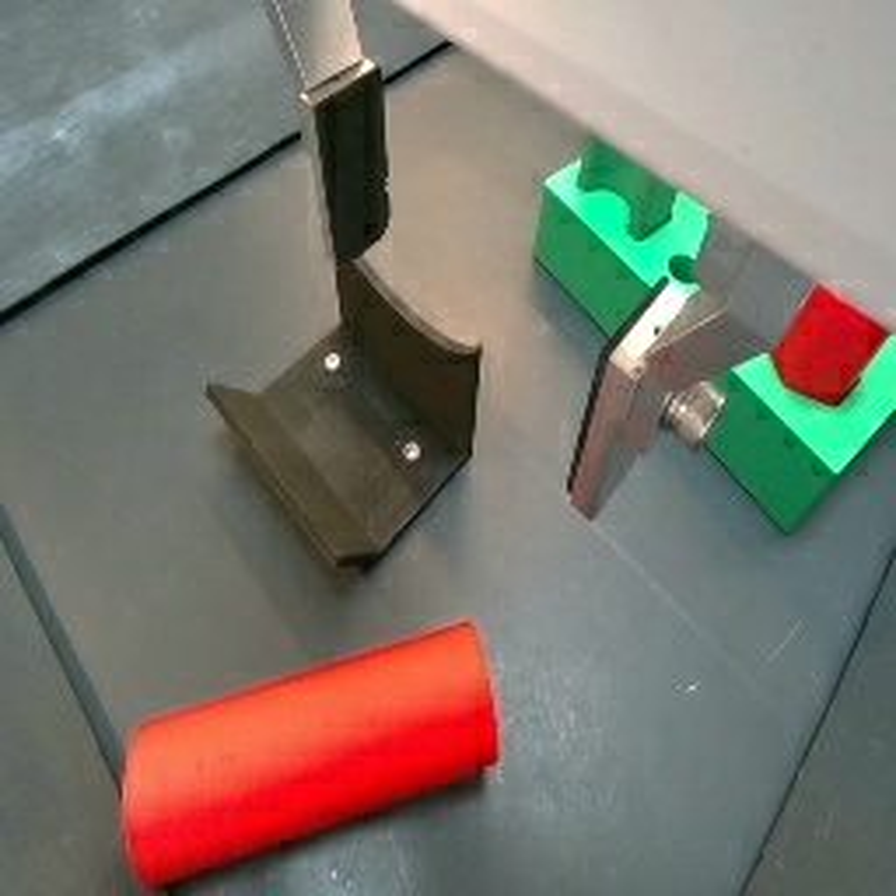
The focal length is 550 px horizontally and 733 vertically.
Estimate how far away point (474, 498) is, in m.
0.33
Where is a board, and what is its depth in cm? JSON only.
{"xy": [596, 264], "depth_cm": 37.4}
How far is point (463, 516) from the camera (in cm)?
32.5
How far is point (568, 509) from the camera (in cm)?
32.8
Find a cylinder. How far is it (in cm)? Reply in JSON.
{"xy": [309, 747], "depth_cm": 22.2}
